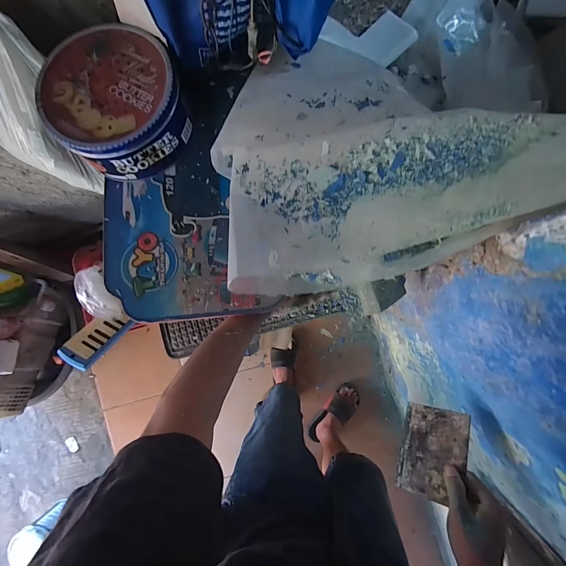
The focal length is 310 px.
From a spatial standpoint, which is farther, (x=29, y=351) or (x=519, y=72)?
(x=29, y=351)

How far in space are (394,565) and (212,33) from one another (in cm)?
81.1

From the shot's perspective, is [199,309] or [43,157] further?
[43,157]

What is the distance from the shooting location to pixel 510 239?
0.275 m

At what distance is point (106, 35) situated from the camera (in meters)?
0.427

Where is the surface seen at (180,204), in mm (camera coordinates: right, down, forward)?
(-158, -121, 480)

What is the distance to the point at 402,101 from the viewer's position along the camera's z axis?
385 mm

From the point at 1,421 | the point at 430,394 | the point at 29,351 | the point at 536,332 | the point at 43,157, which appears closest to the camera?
the point at 536,332

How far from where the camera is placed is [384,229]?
297mm

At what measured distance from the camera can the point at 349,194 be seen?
12.64 inches

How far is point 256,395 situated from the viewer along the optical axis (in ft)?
4.110

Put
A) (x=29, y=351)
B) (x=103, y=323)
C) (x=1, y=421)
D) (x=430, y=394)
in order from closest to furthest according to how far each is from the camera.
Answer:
1. (x=430, y=394)
2. (x=103, y=323)
3. (x=29, y=351)
4. (x=1, y=421)

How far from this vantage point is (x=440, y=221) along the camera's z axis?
10.67 inches

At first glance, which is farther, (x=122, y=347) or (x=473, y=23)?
(x=122, y=347)

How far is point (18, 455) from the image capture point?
1.437m

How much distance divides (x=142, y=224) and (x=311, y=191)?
282 millimetres

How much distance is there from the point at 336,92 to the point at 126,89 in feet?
0.920

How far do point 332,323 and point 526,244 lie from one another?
101.3cm

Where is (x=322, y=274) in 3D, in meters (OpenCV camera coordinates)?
(0.041, -0.009, 0.321)

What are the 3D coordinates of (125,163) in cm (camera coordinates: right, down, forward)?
(-22.3, -16.9, 44.1)

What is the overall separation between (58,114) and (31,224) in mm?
831

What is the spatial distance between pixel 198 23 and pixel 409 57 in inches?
18.21

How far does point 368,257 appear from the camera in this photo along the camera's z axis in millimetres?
296
